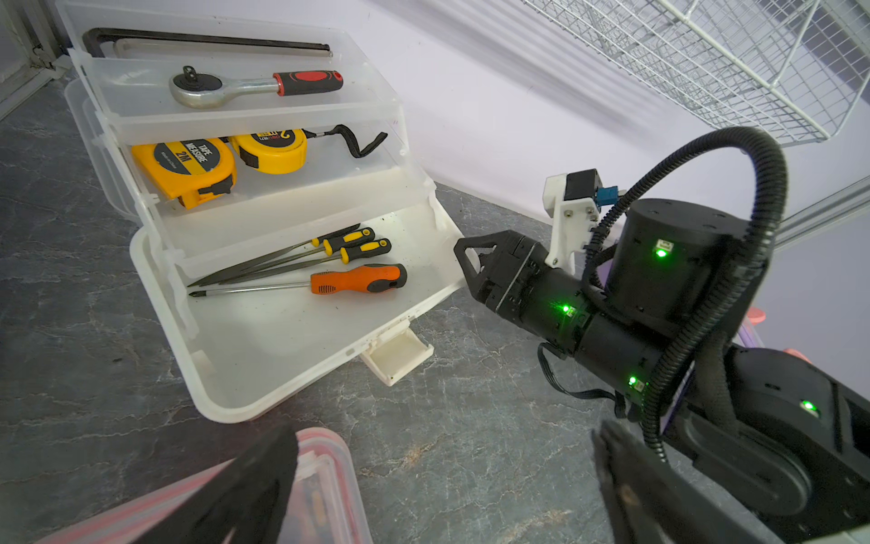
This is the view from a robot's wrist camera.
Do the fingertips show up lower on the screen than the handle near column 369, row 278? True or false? True.
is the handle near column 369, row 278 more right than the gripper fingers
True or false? False.
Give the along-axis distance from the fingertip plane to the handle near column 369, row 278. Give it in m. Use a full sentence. Ignoring sideways offset, the handle near column 369, row 278 is ahead of the fingertips along the gripper's axis by 0.225 metres.
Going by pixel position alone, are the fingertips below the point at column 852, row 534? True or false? False.
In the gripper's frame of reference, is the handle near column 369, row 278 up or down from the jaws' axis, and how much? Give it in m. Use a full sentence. The TCP, moving up or down in the gripper's own frame to center on the handle near column 369, row 278, needs to go 0.069 metres down.
